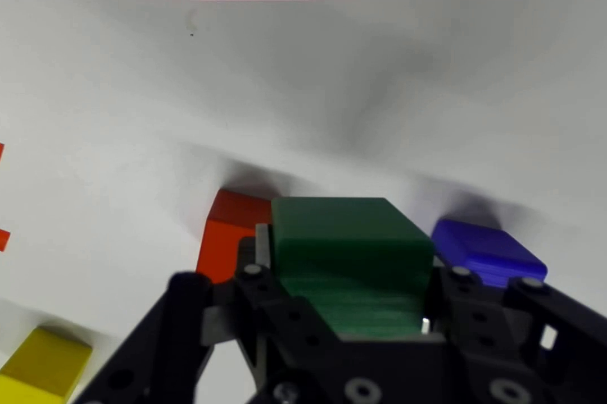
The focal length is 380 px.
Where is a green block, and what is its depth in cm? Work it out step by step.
Pixel: (353, 250)
Edges: (274, 267), (431, 267)
Size in the image = 431 - 274 = 157 px
Real size ≈ 5.3 cm
Depth = focal length * real size / size in the image = 380 * 5.3 / 157 = 12.8 cm
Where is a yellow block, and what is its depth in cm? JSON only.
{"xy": [38, 376], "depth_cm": 28.2}
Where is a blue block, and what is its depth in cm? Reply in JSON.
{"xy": [478, 247], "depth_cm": 23.0}
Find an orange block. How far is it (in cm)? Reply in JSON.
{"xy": [240, 211], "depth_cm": 23.9}
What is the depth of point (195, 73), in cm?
23.6
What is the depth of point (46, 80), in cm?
24.0
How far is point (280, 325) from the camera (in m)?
0.09
